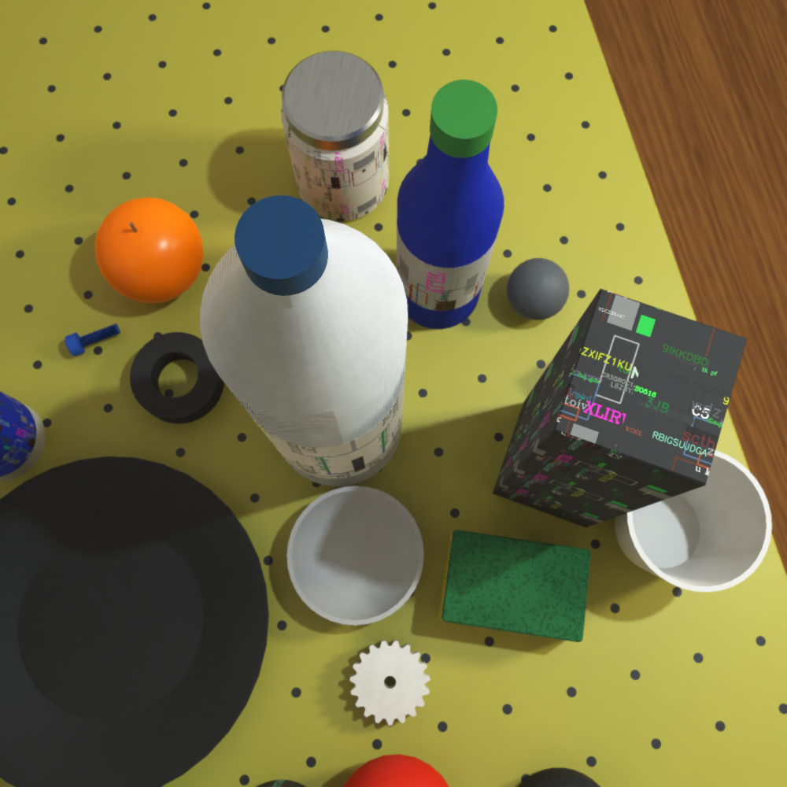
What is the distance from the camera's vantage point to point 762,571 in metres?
0.56

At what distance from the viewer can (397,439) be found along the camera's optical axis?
0.55 meters

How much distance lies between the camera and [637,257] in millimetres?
611

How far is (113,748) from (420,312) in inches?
13.38

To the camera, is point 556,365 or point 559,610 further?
point 559,610

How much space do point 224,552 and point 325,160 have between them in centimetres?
25.9

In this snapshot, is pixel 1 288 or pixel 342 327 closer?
pixel 342 327

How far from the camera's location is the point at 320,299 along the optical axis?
304 mm

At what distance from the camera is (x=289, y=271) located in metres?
0.28

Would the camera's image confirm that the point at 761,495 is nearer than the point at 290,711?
Yes

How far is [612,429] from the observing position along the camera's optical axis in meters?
0.35

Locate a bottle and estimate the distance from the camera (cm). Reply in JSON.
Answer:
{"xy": [450, 209], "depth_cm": 43.8}

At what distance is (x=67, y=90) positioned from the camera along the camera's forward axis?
643 millimetres

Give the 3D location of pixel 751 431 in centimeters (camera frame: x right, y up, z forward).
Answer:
(54.0, -5.8, 127.0)

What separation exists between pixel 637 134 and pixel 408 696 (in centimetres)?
112.9

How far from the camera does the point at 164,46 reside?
2.139 ft

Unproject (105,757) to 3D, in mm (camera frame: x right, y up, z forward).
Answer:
(-178, -225, 521)

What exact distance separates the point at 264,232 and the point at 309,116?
10.16 inches

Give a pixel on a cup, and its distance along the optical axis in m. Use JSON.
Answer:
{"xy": [702, 531], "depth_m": 0.559}
